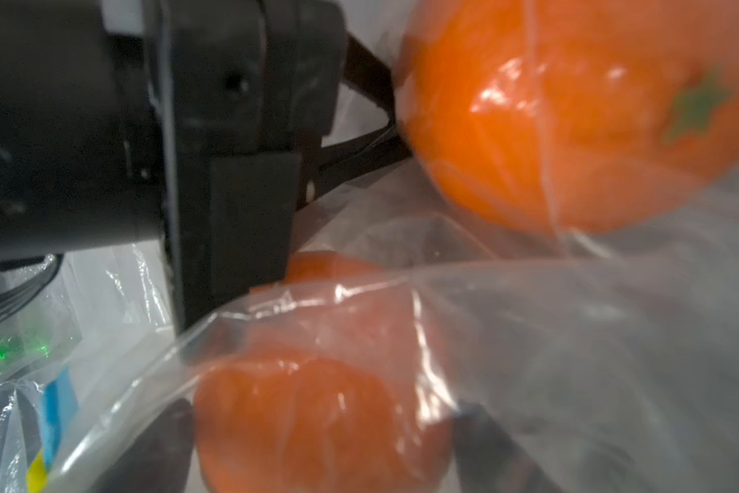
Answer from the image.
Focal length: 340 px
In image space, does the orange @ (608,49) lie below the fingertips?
No.

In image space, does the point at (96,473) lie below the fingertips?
Yes.

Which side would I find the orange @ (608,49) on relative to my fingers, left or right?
Right.

